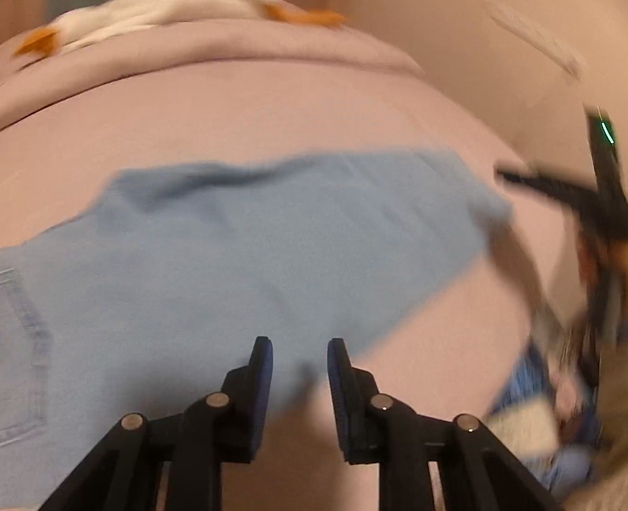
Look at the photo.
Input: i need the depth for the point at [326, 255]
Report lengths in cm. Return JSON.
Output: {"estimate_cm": 20.7}
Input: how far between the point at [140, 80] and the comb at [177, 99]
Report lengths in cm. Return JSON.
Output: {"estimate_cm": null}
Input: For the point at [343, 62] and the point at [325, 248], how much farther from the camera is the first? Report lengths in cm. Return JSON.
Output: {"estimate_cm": 38.3}
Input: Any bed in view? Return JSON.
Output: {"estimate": true}
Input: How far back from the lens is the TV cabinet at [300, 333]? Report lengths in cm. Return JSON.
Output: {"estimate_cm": null}
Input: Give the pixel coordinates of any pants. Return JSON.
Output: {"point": [227, 259]}
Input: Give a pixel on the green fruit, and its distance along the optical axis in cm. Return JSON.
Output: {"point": null, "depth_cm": null}
